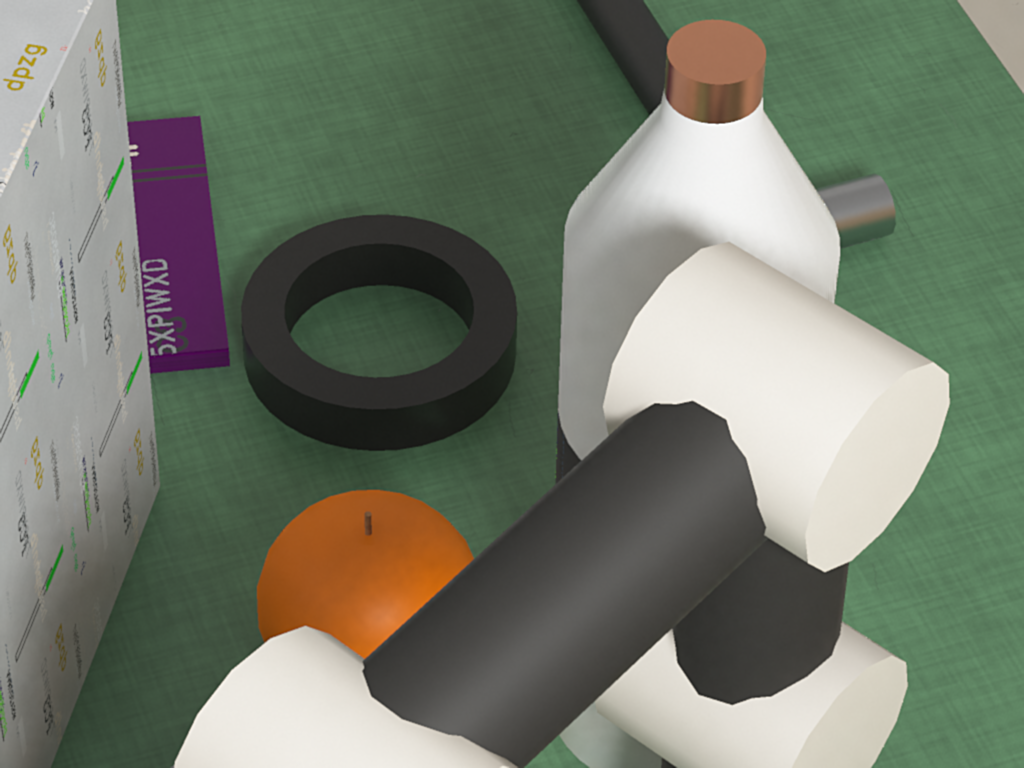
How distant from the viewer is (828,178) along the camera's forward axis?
1429mm

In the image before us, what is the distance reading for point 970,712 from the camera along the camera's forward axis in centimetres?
122.9

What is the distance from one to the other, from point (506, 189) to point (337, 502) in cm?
26.0

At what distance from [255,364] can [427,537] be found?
0.162 metres

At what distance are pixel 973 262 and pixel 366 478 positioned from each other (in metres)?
0.279

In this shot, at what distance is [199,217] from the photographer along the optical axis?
1392mm

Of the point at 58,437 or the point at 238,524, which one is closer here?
the point at 58,437

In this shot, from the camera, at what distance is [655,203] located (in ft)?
3.366

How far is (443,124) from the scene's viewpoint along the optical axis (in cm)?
144.9

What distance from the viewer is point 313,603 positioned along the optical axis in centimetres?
117.6

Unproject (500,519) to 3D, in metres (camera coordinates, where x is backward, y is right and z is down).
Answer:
(-1.291, -0.004, 0.052)

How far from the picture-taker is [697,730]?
1028 millimetres

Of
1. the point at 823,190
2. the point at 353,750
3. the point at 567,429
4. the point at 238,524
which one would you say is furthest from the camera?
the point at 823,190

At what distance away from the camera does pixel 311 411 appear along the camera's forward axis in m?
1.308

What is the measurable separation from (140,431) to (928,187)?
375mm

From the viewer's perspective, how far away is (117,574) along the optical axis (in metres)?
1.255

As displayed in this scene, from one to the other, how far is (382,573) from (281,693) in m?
0.272

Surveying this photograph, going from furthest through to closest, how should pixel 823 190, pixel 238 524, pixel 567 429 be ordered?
pixel 823 190
pixel 238 524
pixel 567 429

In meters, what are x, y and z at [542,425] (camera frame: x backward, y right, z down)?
(-1.326, 0.012, 0.016)

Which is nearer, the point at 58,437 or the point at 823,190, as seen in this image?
the point at 58,437

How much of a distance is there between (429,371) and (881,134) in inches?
10.15

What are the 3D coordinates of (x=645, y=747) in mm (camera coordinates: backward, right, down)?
(-1184, 47, 129)

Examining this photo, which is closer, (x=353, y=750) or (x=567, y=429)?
(x=353, y=750)
